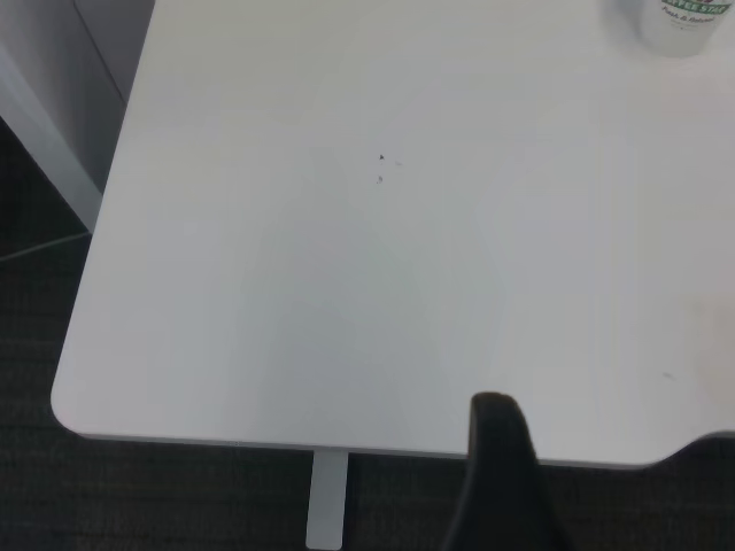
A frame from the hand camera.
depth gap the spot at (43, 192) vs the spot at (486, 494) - 1.65 m
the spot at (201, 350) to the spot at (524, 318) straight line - 0.23 m
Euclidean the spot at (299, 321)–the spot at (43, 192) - 1.46 m
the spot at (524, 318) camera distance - 0.51 m
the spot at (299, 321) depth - 0.51 m
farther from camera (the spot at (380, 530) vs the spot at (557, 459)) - the spot at (380, 530)
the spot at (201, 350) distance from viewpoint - 0.51 m
